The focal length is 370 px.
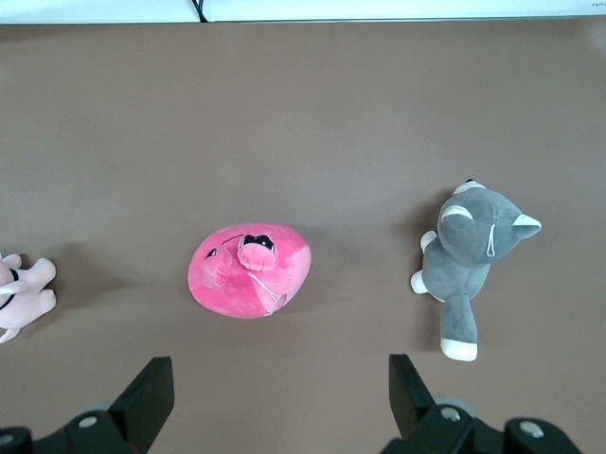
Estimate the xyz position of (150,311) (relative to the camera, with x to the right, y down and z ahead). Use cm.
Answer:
(-27.5, 14.8, 64.7)

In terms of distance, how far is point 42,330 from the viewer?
643 mm

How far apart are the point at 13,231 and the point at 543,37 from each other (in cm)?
100.9

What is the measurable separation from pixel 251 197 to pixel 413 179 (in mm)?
290

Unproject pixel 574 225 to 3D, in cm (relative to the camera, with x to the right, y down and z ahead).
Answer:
(48.8, -0.5, 65.8)

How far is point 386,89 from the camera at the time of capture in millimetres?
652

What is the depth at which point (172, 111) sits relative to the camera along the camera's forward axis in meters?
0.647

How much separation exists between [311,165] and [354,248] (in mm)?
166

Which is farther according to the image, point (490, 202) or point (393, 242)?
point (393, 242)

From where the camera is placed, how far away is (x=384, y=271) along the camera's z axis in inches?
25.76

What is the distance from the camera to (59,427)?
2.112 ft

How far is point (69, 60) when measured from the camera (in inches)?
25.34

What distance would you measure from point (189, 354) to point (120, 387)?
137mm

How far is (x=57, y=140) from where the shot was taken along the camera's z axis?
25.31 inches

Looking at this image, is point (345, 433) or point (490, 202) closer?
point (490, 202)

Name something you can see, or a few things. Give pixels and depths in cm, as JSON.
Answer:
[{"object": "pink toy", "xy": [250, 269], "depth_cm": 47.3}]

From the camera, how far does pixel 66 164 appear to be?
2.110 feet

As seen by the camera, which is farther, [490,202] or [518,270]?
[518,270]
